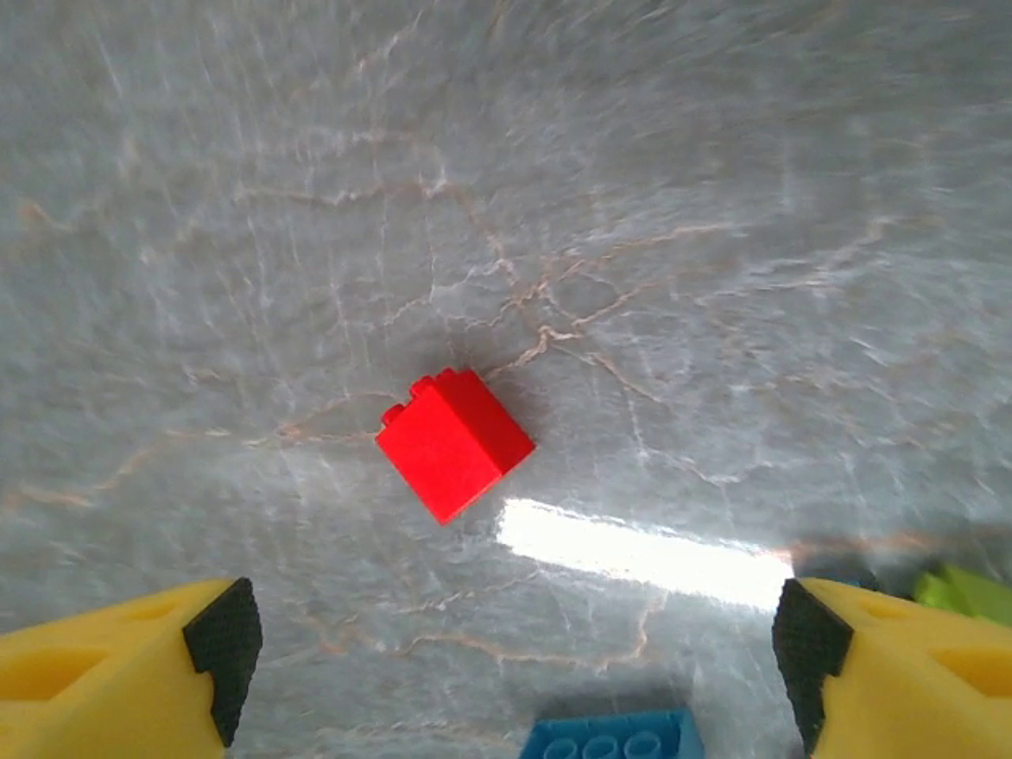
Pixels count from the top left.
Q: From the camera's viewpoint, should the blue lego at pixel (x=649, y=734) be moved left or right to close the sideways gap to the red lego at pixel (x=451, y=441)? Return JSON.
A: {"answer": "left"}
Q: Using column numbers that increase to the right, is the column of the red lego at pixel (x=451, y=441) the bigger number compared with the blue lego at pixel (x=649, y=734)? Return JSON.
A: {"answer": "no"}
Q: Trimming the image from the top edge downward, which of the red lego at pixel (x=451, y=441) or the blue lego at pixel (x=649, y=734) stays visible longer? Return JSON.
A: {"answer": "the blue lego"}
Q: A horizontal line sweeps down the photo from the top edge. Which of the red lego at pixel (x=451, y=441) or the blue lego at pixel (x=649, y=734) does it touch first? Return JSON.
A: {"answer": "the red lego"}
